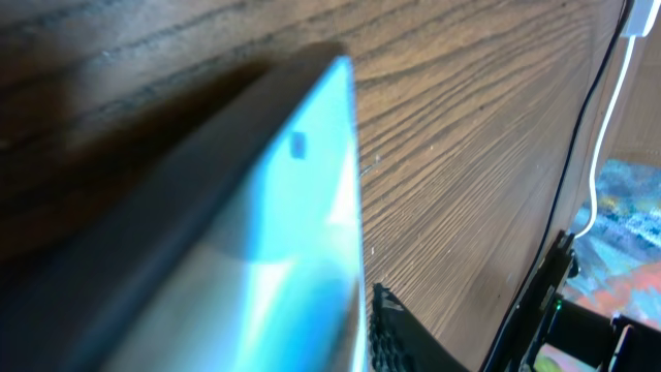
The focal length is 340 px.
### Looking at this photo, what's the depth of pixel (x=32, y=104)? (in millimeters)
48

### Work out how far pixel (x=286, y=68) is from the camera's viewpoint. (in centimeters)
7.4

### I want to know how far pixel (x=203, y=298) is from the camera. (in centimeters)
5.7

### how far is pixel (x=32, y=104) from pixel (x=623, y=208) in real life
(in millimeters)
1087

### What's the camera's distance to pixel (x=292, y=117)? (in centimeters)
6.6

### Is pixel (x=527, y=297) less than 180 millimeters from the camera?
no

